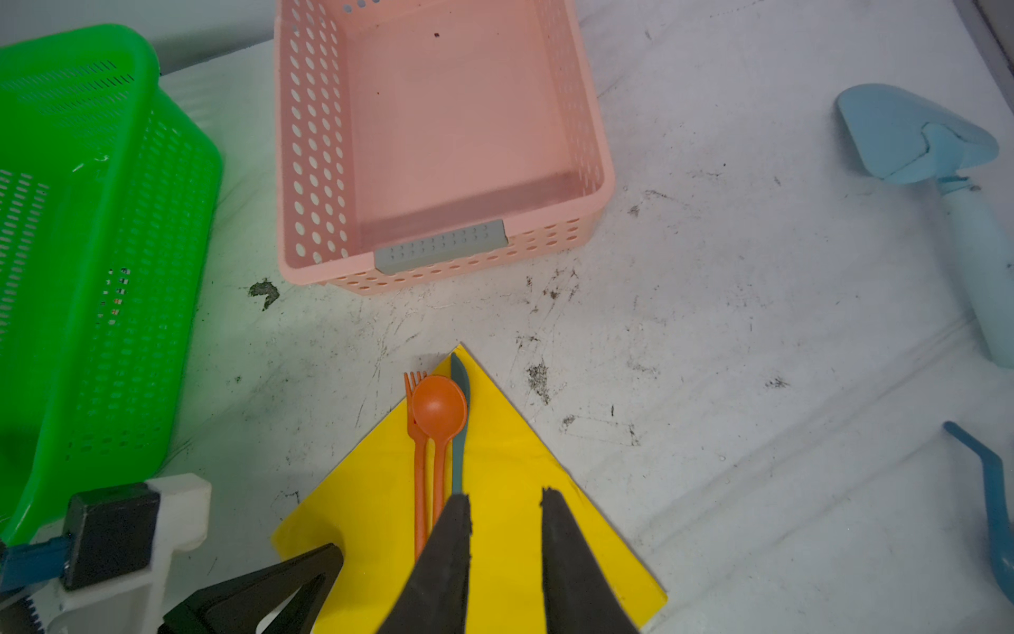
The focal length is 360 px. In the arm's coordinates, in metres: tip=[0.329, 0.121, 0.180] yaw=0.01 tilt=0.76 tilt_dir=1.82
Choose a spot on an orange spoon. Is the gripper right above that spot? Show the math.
Orange spoon: pixel (438, 399)
Going straight down, the gripper lands at: (548, 449)
Gap right in the picture ≈ -0.073 m
Gap up in the picture ≈ 0.032 m
Picture right, in the arm's axes = (cos(yaw), sin(yaw)) = (cos(0.01), sin(0.01)) = (1.000, 0.010)
Picture up, in the arm's axes = (-sin(yaw), cos(yaw)) = (-0.010, 1.000)
Move = gap right × picture right + gap up × picture up = -0.073 × (1.000, 0.010) + 0.032 × (-0.010, 1.000) = (-0.073, 0.031) m
New position = tip + move = (0.329, 0.121) + (-0.073, 0.031) = (0.256, 0.152) m
Length of the move = √((-0.073)² + 0.031²) = 0.079 m
Lined up (within 0.02 m)? 0.079 ≥ 0.02, so no
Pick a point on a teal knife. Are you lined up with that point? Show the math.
Teal knife: pixel (459, 375)
Going straight down, the gripper lands at: (548, 449)
Gap right in the picture ≈ -0.064 m
Gap up in the picture ≈ 0.049 m
Picture right, in the arm's axes = (cos(yaw), sin(yaw)) = (cos(0.01), sin(0.01)) = (1.000, 0.010)
Picture up, in the arm's axes = (-sin(yaw), cos(yaw)) = (-0.010, 1.000)
Move = gap right × picture right + gap up × picture up = -0.064 × (1.000, 0.010) + 0.049 × (-0.010, 1.000) = (-0.064, 0.048) m
New position = tip + move = (0.329, 0.121) + (-0.064, 0.048) = (0.265, 0.169) m
Length of the move = √((-0.064)² + 0.048²) = 0.080 m
Lined up (within 0.02 m)? 0.080 ≥ 0.02, so no
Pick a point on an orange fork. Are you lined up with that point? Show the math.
Orange fork: pixel (417, 434)
Going straight down, the gripper lands at: (548, 449)
Gap right in the picture ≈ -0.095 m
Gap up in the picture ≈ 0.009 m
Picture right, in the arm's axes = (cos(yaw), sin(yaw)) = (cos(0.01), sin(0.01)) = (1.000, 0.010)
Picture up, in the arm's axes = (-sin(yaw), cos(yaw)) = (-0.010, 1.000)
Move = gap right × picture right + gap up × picture up = -0.095 × (1.000, 0.010) + 0.009 × (-0.010, 1.000) = (-0.095, 0.008) m
New position = tip + move = (0.329, 0.121) + (-0.095, 0.008) = (0.234, 0.129) m
Length of the move = √((-0.095)² + 0.008²) = 0.095 m
Lined up (within 0.02 m)? 0.095 ≥ 0.02, so no
